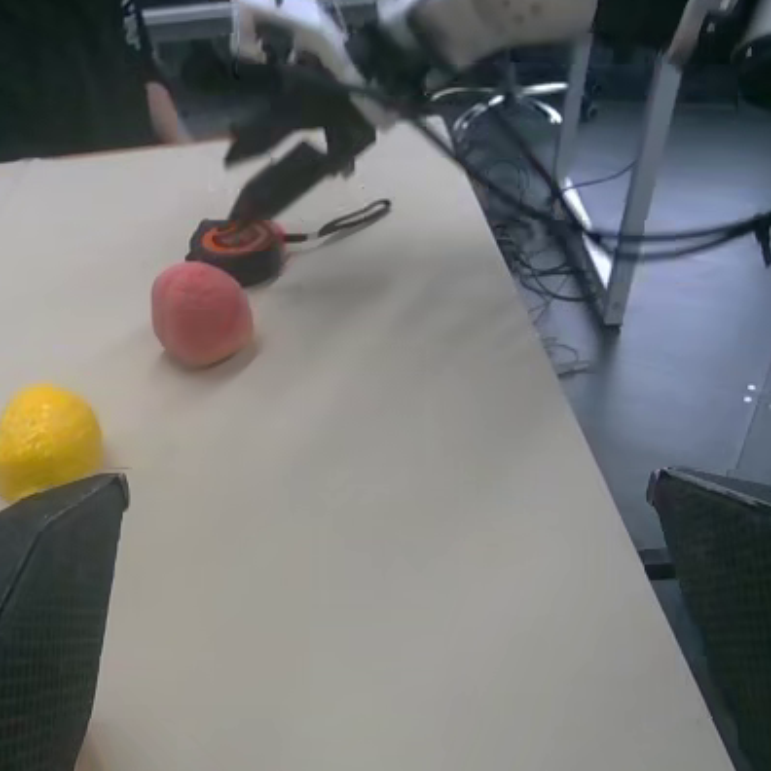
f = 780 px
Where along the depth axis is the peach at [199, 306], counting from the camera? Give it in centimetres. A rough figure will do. The depth of the peach at [199, 306] is 43 centimetres.
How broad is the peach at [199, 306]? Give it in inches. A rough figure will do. The real width of the peach at [199, 306] is roughly 2 inches.
